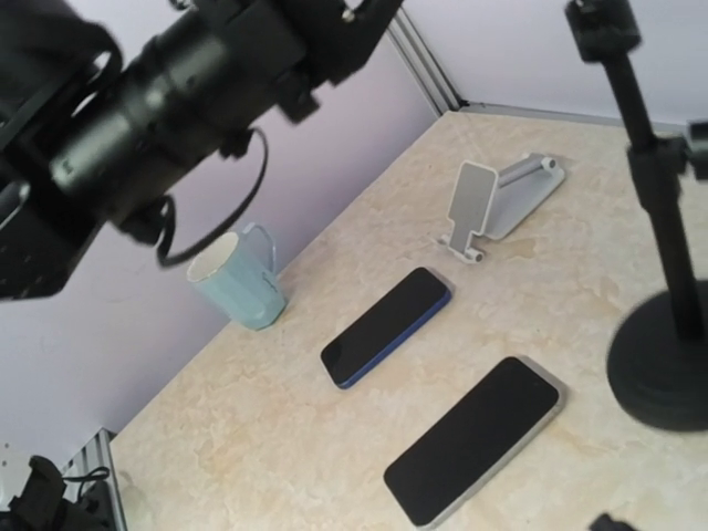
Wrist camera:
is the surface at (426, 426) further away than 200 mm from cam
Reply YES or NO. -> YES.
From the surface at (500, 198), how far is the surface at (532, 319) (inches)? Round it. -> 7 in.
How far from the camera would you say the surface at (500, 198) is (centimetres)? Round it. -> 62 cm.
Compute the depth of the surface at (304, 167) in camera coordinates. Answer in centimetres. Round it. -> 82 cm.
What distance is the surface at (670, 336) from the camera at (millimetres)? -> 314 mm.
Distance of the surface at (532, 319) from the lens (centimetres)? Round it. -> 47 cm.
